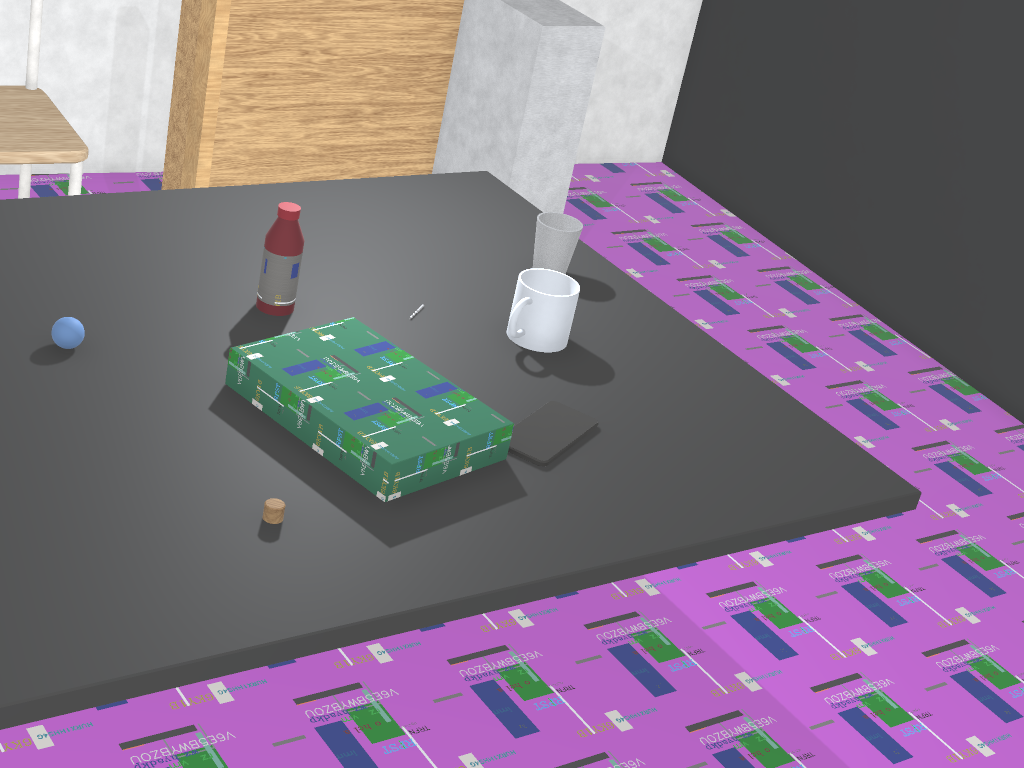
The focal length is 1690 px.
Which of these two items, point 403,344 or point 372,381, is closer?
point 372,381

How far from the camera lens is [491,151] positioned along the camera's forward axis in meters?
4.568

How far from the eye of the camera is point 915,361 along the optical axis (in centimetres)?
488.0

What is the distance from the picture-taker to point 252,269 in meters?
2.408

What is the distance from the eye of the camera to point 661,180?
19.014 feet

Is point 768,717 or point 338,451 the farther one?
point 768,717

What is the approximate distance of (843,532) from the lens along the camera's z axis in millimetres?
3940

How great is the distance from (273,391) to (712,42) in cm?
392.3

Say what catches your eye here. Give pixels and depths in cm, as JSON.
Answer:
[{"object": "ball", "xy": [68, 332], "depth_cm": 208.1}, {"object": "bottle", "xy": [281, 262], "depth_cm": 225.9}]

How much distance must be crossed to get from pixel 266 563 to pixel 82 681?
275 millimetres

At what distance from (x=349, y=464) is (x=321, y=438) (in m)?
0.053

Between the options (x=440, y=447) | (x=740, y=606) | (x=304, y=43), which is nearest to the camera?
(x=440, y=447)

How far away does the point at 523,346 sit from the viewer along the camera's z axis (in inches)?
92.90

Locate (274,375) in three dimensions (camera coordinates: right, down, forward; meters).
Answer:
(-0.287, -0.010, 2.042)

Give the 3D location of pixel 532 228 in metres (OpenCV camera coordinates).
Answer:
(0.033, -0.253, 2.747)

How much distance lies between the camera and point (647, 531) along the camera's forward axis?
1.997 metres

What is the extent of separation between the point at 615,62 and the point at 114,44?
67.71 inches

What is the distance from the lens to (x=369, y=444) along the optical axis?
1.944m
